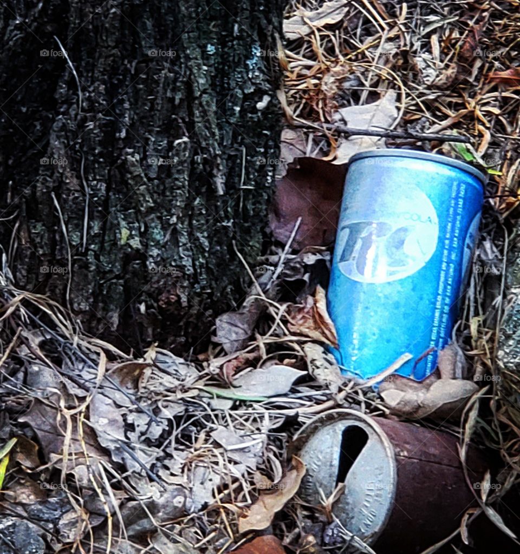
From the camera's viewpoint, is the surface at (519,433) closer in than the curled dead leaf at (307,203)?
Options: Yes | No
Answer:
Yes
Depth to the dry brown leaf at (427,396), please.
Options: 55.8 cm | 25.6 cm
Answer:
55.8 cm
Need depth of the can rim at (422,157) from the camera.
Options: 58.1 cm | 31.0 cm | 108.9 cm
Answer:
58.1 cm
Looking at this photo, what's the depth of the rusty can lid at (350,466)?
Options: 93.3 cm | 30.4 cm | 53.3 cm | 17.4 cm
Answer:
53.3 cm
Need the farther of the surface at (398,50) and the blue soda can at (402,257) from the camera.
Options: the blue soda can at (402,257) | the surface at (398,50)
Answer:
the surface at (398,50)
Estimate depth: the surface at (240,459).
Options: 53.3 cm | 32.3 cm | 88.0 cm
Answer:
53.3 cm
